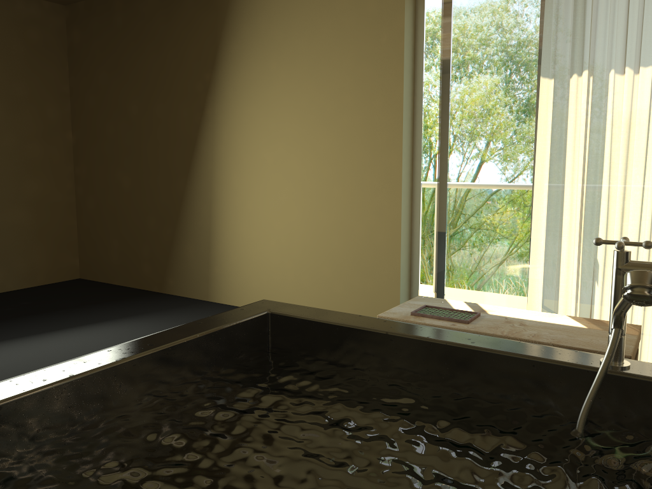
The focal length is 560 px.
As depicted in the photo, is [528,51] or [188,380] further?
[528,51]

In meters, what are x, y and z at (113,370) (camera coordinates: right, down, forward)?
(-0.42, 0.27, 1.11)

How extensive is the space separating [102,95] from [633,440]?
524cm

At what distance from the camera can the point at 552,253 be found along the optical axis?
126 inches

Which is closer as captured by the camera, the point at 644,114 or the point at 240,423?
the point at 240,423

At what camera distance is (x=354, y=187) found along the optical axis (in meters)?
3.88

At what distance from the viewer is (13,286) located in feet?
17.0

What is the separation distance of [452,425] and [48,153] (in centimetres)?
528

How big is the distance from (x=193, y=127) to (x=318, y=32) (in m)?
1.38

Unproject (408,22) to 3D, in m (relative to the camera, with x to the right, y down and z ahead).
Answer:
(0.53, -1.36, 3.61)

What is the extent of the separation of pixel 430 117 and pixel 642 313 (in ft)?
5.60

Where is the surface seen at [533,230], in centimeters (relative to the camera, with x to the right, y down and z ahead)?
(119, -3, 323)

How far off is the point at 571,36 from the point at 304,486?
2.90 m

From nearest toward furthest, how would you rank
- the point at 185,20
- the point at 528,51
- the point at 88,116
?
the point at 528,51 → the point at 185,20 → the point at 88,116

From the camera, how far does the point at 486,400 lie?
1210 mm

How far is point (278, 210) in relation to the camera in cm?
426

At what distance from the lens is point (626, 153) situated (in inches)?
116

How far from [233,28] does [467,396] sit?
149 inches

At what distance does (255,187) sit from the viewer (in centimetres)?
436

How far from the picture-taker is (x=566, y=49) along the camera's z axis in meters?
3.04

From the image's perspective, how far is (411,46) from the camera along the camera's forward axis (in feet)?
12.0

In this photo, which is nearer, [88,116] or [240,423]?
[240,423]

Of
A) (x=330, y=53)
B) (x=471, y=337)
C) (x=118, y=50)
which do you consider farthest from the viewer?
(x=118, y=50)
